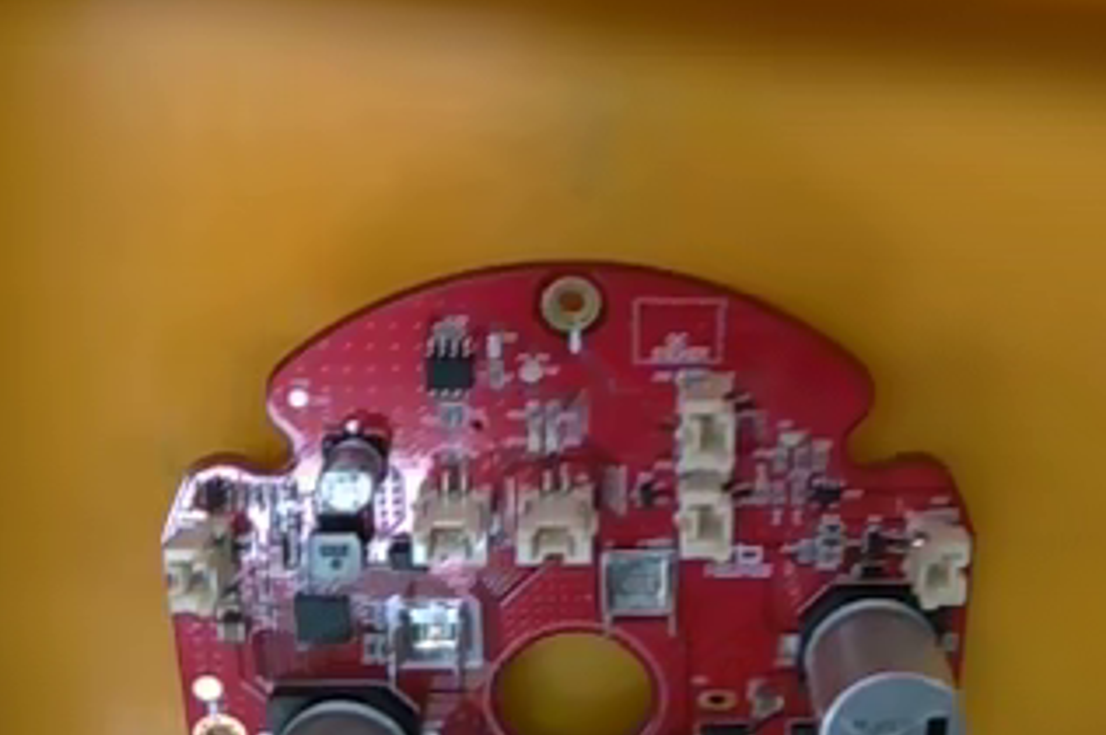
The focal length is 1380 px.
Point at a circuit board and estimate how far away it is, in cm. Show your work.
Location: (435, 491)
Endpoints: (169, 598), (967, 598)
Size in the image = 967 - 169 = 798 px
Actual size ≈ 8.7 cm
Depth = focal length × actual size / size in the image = 1380 × 8.7 / 798 = 15.0 cm
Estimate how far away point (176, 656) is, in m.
0.167
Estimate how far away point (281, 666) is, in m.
0.158
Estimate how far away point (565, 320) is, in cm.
14.6
